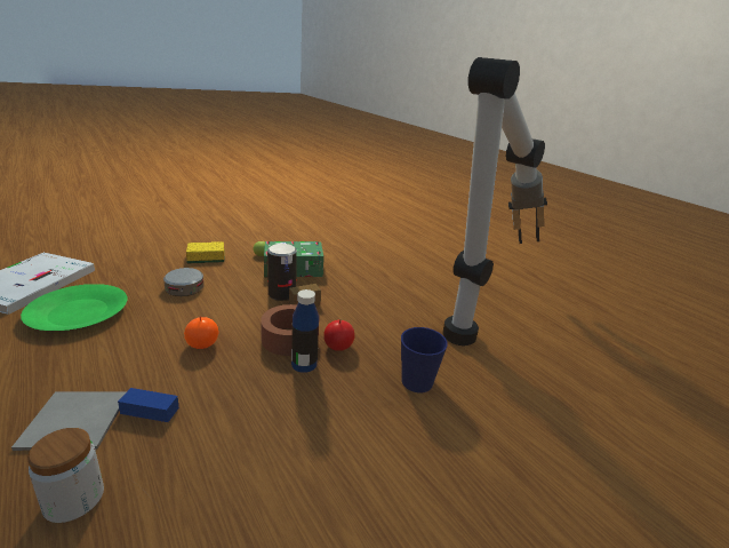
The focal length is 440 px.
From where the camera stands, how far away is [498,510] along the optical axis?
0.610m

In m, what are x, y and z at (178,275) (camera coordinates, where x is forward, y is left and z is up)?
(1.049, 0.432, -0.001)

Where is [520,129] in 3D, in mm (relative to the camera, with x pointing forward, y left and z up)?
(800, -292, 269)

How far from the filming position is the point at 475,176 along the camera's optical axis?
2.511 feet

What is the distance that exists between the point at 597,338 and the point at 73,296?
1.174 m

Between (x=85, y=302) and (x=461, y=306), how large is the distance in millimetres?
804

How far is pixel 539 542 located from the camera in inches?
22.59

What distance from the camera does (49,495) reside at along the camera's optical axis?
1.746ft

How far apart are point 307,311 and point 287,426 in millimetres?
188

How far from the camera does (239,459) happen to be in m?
0.656

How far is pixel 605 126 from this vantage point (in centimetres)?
249.3

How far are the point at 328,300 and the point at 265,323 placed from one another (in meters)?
0.220

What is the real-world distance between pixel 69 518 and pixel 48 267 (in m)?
0.713

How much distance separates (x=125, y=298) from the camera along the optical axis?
3.199 feet

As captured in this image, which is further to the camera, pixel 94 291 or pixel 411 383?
pixel 94 291

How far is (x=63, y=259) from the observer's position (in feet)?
3.630

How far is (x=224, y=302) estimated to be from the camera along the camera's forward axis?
102.4 cm

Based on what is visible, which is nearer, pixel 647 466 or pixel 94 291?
pixel 647 466

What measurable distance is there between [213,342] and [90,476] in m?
0.328

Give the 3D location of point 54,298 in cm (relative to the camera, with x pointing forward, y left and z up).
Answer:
(96.5, 65.7, -5.0)
